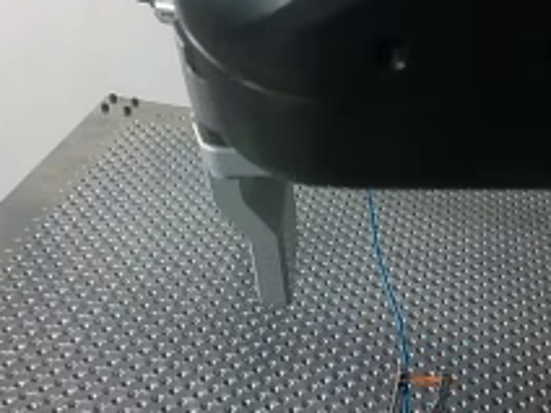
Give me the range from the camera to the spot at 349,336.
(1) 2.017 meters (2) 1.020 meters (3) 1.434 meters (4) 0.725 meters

(4)

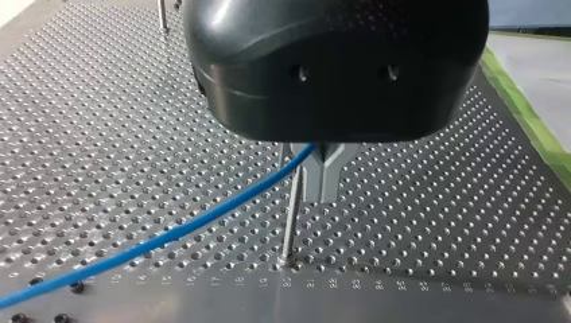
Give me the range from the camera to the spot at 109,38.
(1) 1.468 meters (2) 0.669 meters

(2)

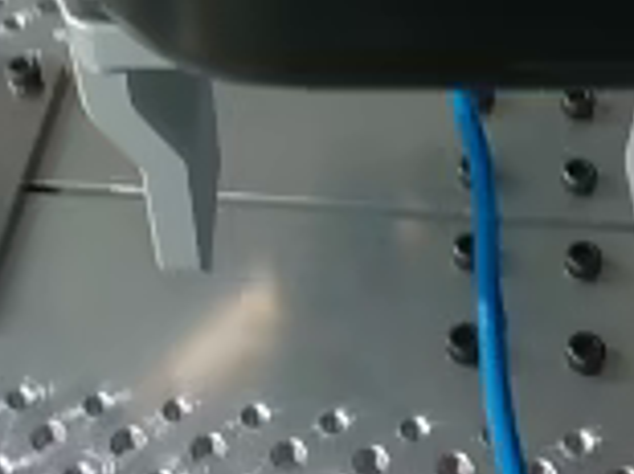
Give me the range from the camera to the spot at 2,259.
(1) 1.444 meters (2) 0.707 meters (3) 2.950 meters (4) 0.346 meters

(4)

